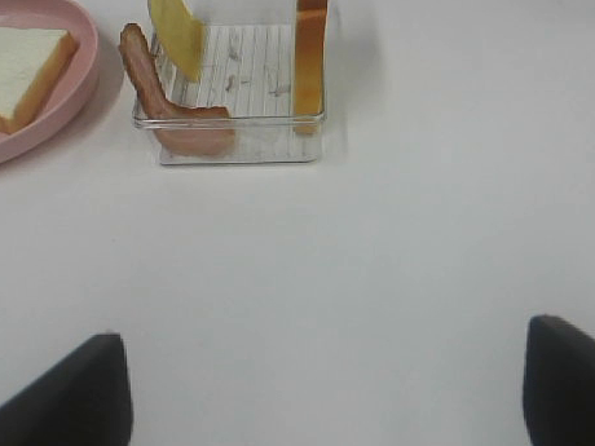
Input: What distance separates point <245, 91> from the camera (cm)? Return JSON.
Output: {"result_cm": 52.4}
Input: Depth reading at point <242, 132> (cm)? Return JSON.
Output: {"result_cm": 45.6}
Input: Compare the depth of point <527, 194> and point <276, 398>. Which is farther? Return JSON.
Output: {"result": "point <527, 194>"}
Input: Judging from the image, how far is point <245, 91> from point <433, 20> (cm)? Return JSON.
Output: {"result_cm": 18.9}
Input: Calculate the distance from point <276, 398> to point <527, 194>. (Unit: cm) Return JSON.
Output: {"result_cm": 22.2}
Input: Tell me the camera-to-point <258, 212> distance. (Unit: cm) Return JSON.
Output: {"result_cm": 44.6}
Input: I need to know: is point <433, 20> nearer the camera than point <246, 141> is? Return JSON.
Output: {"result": false}
